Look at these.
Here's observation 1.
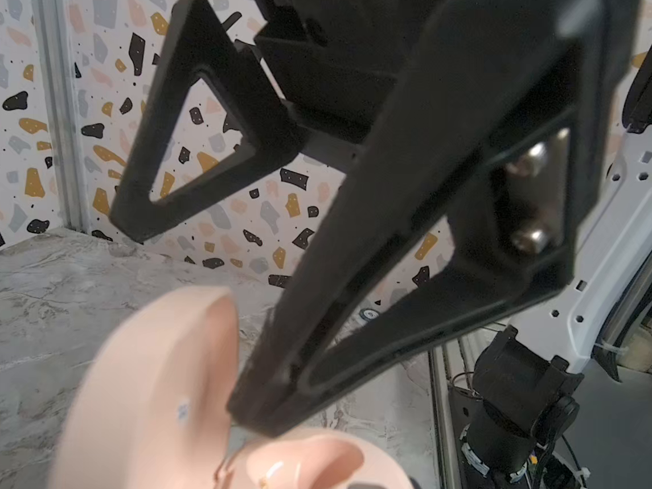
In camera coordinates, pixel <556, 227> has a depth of 3.1 in.
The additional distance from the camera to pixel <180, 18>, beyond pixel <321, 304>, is 2.6 in.
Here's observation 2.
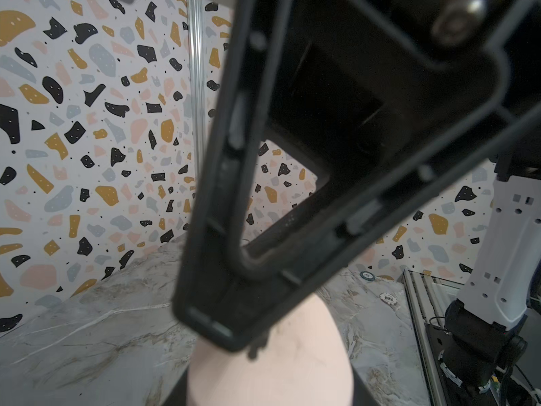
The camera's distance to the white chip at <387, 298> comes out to 22.3 in.
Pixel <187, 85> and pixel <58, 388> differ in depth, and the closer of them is pixel <58, 388>.
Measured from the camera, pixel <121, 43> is 21.3 in away.
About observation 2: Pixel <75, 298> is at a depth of 19.1 in.
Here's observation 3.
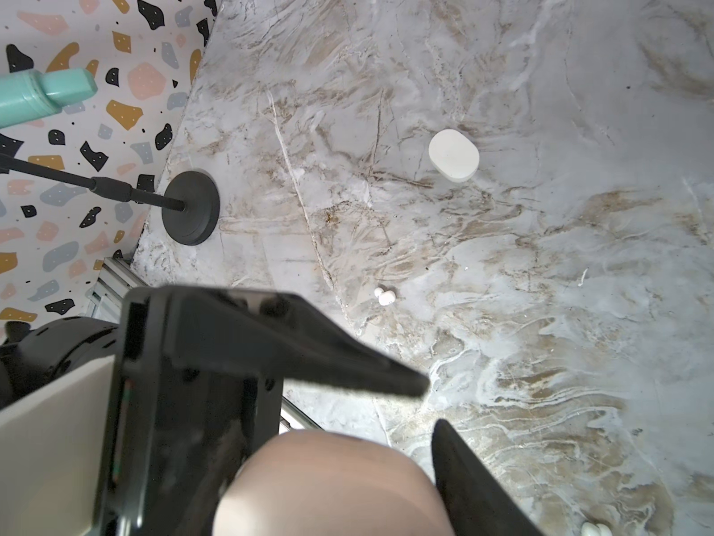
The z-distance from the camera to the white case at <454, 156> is 13.4 in.
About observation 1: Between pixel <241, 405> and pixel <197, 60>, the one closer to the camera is pixel <241, 405>.
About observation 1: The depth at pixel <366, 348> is 3.2 in.
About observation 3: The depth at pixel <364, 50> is 15.8 in.
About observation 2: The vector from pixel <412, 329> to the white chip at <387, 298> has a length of 3.6 in.
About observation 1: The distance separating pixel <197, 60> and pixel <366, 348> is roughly 4.3 in.
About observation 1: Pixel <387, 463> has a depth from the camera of 2.9 in.
